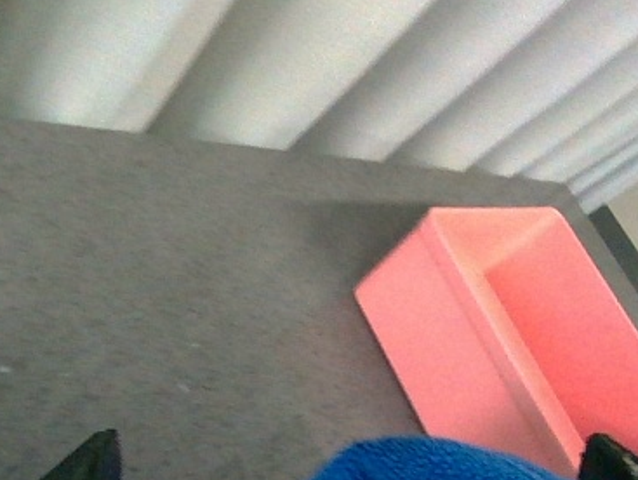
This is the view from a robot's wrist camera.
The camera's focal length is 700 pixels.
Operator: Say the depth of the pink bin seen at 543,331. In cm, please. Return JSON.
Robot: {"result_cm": 71.0}
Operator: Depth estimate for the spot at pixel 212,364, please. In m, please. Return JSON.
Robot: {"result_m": 0.443}
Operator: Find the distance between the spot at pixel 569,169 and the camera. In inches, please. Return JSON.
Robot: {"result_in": 40.2}
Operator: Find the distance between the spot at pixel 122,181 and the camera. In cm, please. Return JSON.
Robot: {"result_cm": 49.4}
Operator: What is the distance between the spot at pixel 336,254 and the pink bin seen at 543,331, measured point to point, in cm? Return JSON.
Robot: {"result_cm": 24.6}
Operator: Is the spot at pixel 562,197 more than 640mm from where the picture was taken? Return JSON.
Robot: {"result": true}
